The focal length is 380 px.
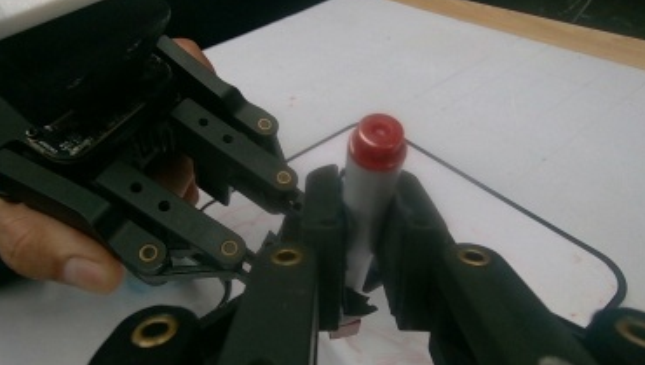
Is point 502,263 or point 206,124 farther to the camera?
point 206,124

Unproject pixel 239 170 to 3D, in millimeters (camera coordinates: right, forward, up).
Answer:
(-29, 133, 4)

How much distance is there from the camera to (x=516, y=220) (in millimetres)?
216

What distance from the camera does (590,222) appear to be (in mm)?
211

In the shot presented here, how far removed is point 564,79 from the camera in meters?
0.318

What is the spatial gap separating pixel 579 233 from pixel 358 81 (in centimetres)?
22.9

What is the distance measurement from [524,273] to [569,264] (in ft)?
0.079

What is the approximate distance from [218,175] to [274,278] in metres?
0.087

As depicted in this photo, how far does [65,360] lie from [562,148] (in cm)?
32.6

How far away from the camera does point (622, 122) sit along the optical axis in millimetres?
267

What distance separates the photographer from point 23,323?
216 mm

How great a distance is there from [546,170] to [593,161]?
0.031 meters

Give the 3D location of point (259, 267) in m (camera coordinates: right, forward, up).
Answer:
(-0.011, 0.068, -0.015)

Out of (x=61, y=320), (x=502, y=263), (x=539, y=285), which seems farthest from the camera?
(x=61, y=320)

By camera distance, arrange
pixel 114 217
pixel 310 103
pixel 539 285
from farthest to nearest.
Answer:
pixel 310 103, pixel 539 285, pixel 114 217

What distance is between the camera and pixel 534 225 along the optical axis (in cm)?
21.2

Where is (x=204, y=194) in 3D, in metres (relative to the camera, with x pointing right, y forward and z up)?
(-0.084, 0.271, -0.009)

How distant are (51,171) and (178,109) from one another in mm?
43

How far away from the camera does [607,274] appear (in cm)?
18.4

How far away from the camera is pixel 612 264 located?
0.187 metres

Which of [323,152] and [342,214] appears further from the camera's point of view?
[323,152]

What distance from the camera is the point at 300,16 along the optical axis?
513 mm

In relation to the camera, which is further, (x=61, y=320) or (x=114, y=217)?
(x=61, y=320)
